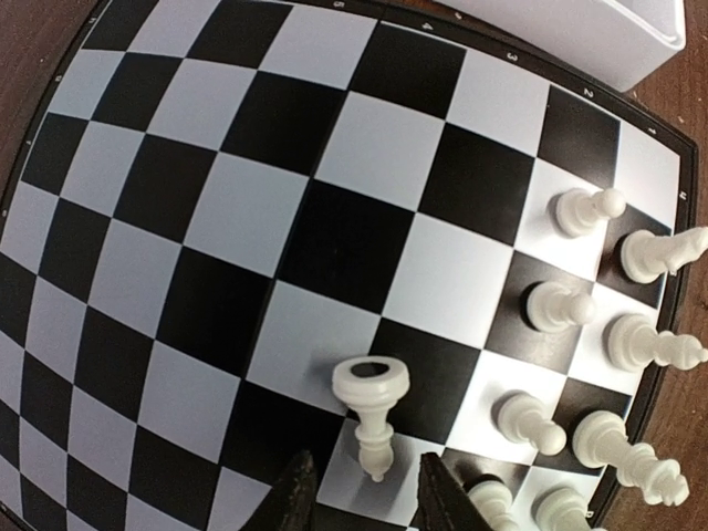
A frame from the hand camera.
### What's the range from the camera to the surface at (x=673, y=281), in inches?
4.1 inches.

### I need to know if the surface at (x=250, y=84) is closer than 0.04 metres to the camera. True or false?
False.

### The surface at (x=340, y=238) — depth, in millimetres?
106 millimetres.

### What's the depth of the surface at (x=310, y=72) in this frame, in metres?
0.109 metres.

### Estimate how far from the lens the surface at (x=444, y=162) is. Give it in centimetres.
10.7 centimetres.

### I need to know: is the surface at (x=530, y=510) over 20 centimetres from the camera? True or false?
False.

